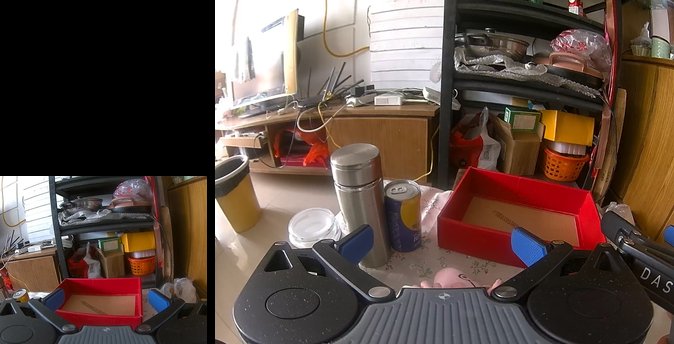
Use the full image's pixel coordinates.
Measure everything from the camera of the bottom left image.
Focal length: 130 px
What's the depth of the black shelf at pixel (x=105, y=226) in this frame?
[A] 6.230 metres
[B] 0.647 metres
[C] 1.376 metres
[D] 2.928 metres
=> B
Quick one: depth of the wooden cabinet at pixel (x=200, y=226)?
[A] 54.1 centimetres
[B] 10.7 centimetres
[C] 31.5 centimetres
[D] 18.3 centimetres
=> A
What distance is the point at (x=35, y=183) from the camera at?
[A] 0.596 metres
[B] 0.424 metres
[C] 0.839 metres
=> C
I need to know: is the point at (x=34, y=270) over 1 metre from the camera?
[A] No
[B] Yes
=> A
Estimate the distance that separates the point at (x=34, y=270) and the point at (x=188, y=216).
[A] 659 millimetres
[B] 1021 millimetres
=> B
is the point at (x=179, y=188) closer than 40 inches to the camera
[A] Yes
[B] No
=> A
